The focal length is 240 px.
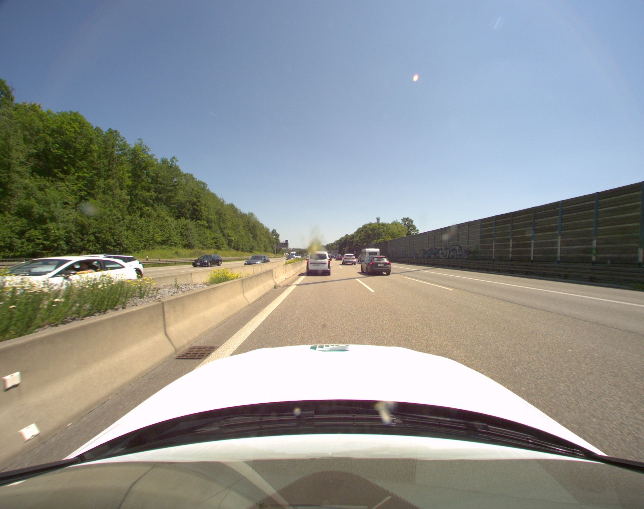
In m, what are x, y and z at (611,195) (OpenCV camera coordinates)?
(15.30, -3.04, 12.93)

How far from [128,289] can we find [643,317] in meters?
10.8

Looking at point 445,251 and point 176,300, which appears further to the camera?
point 445,251

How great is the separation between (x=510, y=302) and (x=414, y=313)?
377cm

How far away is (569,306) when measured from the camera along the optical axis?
684 cm

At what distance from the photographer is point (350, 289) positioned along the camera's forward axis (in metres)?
10.5

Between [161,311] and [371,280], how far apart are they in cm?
1178

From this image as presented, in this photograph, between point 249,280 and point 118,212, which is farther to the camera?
point 118,212

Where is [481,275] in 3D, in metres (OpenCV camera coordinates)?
(10.98, 1.57, 17.05)

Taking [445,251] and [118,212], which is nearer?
[445,251]

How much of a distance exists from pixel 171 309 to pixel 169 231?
157ft

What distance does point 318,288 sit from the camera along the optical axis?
11042 millimetres

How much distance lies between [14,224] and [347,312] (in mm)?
35883

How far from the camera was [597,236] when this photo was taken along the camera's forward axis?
13.6 m

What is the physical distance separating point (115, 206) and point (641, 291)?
4826 centimetres

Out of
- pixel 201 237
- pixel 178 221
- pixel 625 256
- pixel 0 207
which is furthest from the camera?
pixel 201 237

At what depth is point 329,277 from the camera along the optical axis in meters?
16.2

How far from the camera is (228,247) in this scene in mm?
73353

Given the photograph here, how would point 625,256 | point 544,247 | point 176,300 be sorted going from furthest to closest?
point 544,247, point 625,256, point 176,300

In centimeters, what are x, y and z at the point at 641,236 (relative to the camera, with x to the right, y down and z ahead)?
(1522, -80, 1163)

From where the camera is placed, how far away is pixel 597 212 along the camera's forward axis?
13608mm

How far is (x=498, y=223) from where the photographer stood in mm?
21369

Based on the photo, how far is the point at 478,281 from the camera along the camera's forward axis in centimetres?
1328
